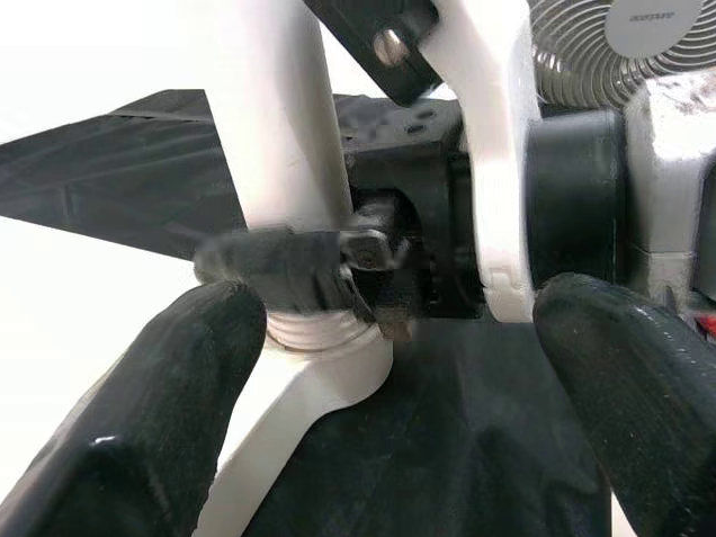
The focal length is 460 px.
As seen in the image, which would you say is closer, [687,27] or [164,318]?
[164,318]

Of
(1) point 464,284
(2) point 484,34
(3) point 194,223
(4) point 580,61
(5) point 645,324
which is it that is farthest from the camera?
(4) point 580,61

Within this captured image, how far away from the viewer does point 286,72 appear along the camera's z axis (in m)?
0.128

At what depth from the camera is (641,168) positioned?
9.4cm

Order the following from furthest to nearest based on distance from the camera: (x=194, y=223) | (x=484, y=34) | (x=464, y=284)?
(x=194, y=223)
(x=464, y=284)
(x=484, y=34)

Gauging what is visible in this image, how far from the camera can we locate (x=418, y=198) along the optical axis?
0.118 m

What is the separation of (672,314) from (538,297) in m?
0.027

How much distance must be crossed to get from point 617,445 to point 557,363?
21mm

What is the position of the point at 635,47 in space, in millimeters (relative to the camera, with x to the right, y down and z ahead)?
(264, -210, 432)

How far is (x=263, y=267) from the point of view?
0.135m

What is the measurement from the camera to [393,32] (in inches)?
3.56

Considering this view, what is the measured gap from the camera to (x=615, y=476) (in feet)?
0.238

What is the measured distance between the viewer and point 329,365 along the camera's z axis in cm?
17.9

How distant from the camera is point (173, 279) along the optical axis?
25.4 cm

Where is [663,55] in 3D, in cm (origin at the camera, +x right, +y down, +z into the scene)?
(28.7, -20.0, 42.7)

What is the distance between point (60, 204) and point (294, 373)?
312 millimetres

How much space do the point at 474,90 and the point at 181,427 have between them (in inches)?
3.27

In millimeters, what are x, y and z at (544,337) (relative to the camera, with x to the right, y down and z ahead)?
(38, 14, 94)

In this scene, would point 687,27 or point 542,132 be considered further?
point 687,27

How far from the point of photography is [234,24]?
0.121m

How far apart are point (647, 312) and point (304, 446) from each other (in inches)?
5.67

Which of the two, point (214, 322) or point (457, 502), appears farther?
point (457, 502)
